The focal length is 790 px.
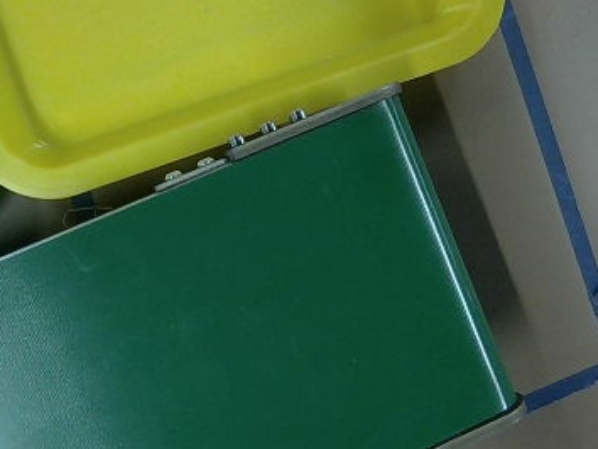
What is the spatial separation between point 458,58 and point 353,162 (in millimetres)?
88

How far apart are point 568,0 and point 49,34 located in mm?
267

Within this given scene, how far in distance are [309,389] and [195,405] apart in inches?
1.95

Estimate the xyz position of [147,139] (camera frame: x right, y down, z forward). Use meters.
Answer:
(-0.070, -0.040, 0.362)

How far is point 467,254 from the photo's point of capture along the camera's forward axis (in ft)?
1.38

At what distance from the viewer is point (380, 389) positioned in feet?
1.13

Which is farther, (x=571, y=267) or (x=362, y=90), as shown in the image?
(x=571, y=267)

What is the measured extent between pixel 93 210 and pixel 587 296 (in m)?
0.27

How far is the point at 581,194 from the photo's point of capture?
0.43 metres

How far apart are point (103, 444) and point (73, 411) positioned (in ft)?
0.06

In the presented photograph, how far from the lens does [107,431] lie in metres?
0.33

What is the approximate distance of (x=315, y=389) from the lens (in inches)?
13.44

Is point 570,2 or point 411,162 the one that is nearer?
point 411,162

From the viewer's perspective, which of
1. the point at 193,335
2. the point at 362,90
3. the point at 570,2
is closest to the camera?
the point at 193,335

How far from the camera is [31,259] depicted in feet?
1.05

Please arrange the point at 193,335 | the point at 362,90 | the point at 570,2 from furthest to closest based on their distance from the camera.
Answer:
the point at 570,2, the point at 362,90, the point at 193,335

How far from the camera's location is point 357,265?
0.34 metres

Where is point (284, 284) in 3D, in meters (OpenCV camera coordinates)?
(-0.006, 0.026, 0.337)

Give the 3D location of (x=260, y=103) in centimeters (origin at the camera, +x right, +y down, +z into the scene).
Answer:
(-1.8, -5.7, 36.9)

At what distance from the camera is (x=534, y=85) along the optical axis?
1.372 feet

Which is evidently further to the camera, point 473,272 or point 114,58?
point 473,272

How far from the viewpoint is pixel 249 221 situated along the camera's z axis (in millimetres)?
333

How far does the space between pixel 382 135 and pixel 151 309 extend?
0.404 feet
